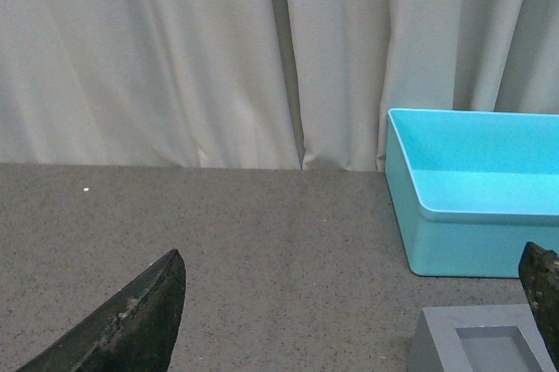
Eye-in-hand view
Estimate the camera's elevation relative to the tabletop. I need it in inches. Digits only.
13.1
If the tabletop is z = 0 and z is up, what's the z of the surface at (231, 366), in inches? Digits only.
0.0
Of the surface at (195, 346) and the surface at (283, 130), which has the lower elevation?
surface at (195, 346)
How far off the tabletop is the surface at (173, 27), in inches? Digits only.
8.4
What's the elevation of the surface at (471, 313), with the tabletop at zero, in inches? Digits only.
3.2
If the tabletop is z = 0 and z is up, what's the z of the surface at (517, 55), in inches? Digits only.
7.2
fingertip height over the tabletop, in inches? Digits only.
10.2
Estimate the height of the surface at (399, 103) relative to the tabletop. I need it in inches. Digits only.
4.6
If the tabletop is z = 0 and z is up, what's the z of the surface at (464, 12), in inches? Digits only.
9.5
